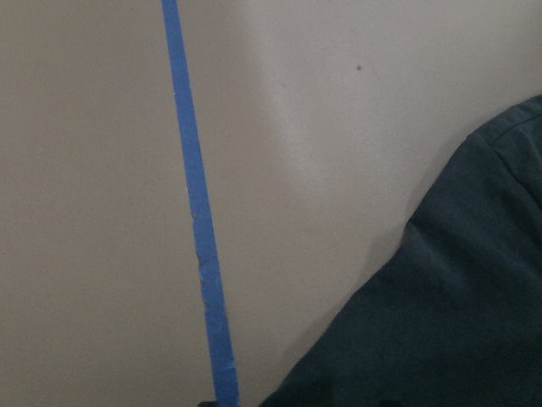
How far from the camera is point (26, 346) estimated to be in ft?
0.535

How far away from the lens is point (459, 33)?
306 millimetres

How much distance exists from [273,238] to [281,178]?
0.120 ft

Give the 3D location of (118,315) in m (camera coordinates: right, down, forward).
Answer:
(-0.068, 0.049, 0.175)

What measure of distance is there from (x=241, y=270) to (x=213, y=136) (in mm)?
80

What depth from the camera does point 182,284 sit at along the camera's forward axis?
0.609ft

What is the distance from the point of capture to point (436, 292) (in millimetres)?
204

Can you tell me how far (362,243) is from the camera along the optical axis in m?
0.212

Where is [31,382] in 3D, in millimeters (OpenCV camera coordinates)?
(-97, 71, 158)

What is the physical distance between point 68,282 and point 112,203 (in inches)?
1.68

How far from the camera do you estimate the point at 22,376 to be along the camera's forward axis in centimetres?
15.8

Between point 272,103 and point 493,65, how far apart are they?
0.593ft

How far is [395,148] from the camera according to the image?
0.245 metres

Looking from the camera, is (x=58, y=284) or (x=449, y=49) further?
(x=449, y=49)

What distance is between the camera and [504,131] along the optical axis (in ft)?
0.842

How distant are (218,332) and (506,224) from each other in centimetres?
17.5

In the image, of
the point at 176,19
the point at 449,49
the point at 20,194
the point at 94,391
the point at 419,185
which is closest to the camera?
the point at 94,391

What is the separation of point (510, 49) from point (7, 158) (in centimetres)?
35.4

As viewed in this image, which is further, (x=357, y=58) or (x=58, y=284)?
(x=357, y=58)

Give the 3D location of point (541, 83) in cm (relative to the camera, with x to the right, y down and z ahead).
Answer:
(20.5, -9.3, 29.8)

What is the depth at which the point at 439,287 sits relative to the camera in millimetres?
205

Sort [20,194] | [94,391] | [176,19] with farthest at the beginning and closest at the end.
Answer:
1. [176,19]
2. [20,194]
3. [94,391]

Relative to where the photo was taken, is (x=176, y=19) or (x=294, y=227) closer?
(x=294, y=227)
